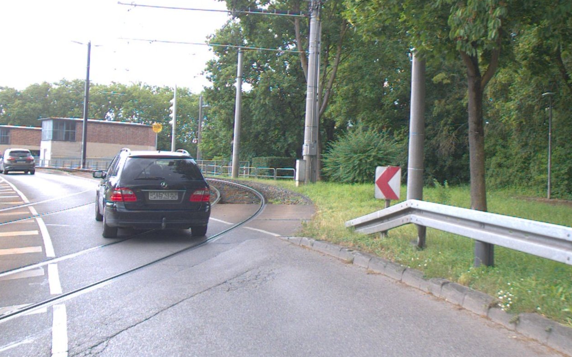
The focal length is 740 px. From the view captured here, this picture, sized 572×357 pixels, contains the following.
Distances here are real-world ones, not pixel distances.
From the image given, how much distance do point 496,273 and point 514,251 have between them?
923 mm

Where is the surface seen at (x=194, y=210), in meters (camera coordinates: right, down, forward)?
(-1.46, 0.49, 11.91)

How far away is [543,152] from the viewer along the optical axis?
33046mm

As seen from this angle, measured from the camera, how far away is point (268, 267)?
9.73 m

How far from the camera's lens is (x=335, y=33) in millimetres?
35827

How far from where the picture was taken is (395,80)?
38981 millimetres

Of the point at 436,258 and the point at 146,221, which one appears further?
the point at 146,221

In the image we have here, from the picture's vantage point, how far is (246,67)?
49.8 metres

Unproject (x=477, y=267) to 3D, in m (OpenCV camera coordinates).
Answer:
(2.00, 0.89, 7.74)

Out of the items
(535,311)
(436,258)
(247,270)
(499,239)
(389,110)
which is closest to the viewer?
(535,311)

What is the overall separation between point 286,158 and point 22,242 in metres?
39.1

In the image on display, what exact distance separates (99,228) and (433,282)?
7925 mm

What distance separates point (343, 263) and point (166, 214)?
3.16 meters

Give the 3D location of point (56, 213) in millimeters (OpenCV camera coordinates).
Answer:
(-5238, 760, 17046)

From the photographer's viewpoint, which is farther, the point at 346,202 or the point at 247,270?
the point at 346,202

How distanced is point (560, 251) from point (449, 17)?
18.9 ft

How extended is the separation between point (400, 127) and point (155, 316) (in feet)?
114

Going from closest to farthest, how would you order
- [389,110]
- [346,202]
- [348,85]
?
[346,202], [348,85], [389,110]

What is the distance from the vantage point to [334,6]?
37.6m

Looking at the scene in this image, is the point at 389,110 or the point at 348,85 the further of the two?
the point at 389,110

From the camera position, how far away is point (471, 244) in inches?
384

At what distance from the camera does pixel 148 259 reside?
1024cm

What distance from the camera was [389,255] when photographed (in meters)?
9.71
